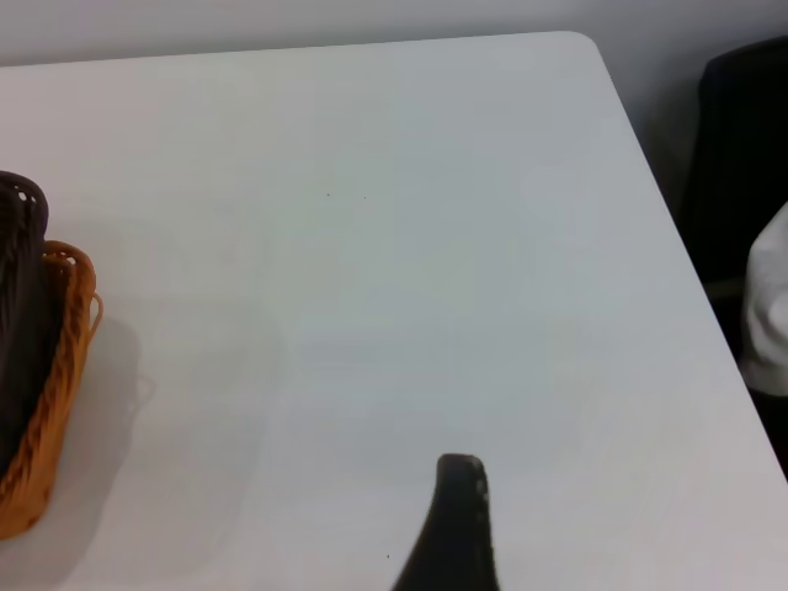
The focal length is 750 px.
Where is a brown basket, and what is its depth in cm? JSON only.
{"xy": [26, 485], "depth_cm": 39.9}
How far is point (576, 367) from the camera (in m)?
0.54
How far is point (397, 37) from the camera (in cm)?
79.1
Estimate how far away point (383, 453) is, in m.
0.50
